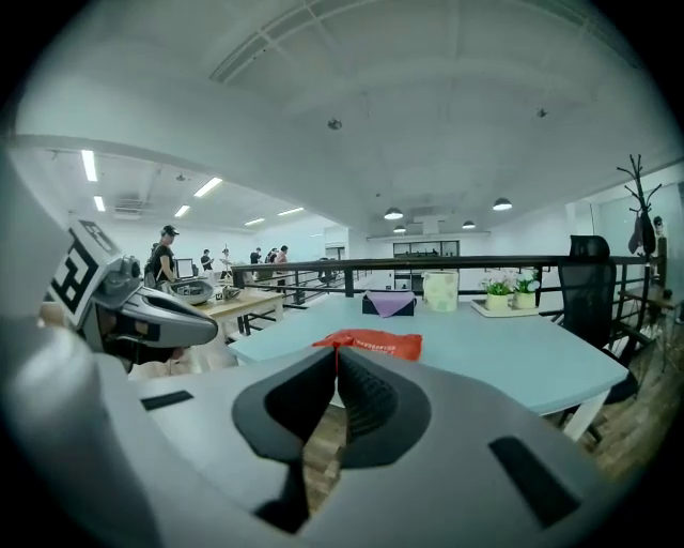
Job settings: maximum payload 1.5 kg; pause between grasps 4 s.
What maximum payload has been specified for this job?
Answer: 1.5 kg
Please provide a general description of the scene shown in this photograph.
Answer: The photograph shows a bright, open indoor workspace with white walls and ceiling, seen through a wide-angle lens behind a gripper. A pale blue-green table in front holds a red packet, a dark box with purple material, a light patterned item and potted flowers, with a black chair beside it. Beyond a dark railing, several people are standing in the background, and a second gripper-like device is visible at the left.
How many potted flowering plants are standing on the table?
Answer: There are two potted flowering plants on the table.
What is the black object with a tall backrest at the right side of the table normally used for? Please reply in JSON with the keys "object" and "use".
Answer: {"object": "office chair", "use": "sitting at a desk or table"}
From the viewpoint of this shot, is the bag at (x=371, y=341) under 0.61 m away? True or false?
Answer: true
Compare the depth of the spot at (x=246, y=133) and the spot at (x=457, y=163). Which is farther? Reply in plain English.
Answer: The spot at (x=457, y=163) is the more distant one.
